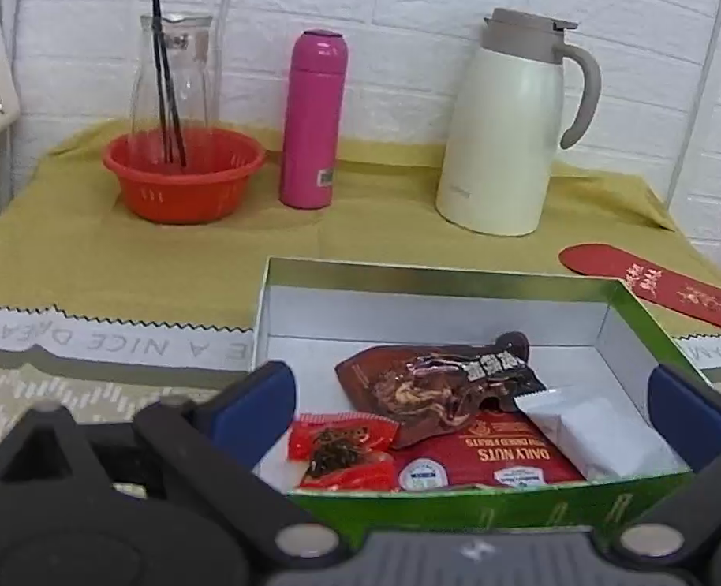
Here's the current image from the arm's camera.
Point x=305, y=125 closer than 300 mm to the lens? Nope.
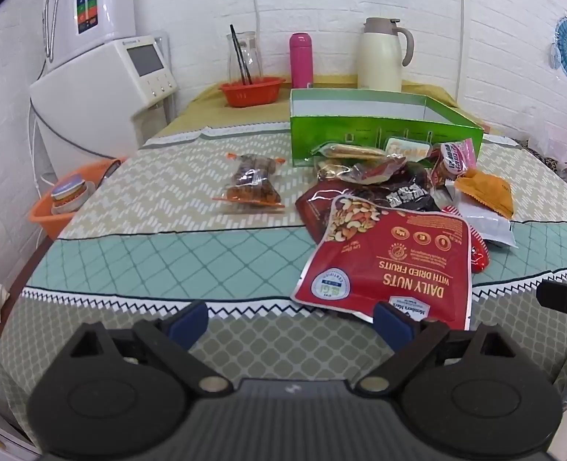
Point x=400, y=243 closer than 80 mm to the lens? Nope.
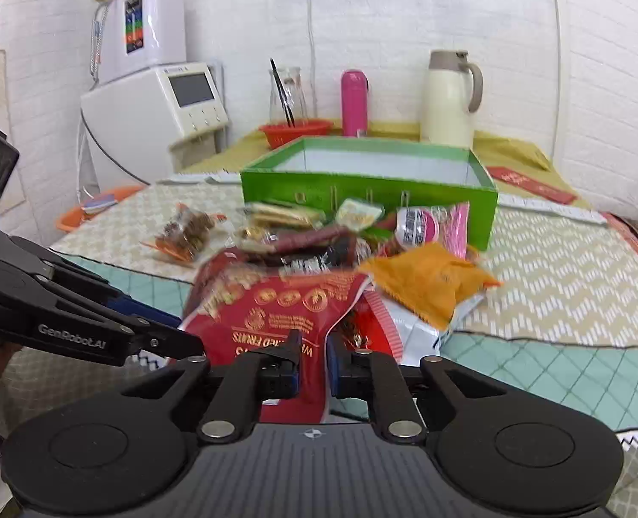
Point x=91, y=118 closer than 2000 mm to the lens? Yep.
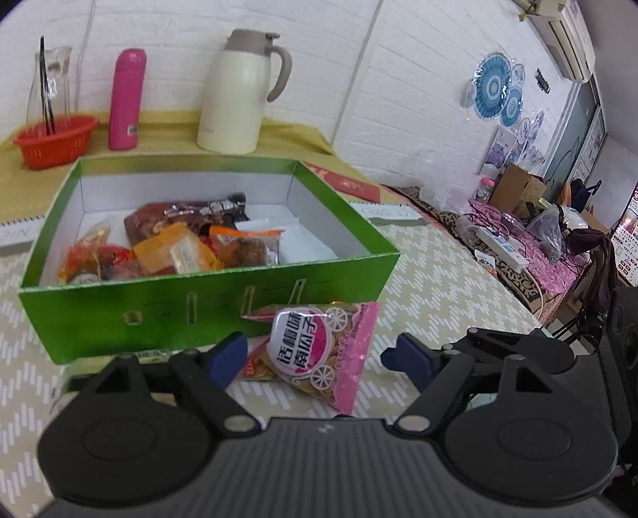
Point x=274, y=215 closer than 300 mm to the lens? Nope.
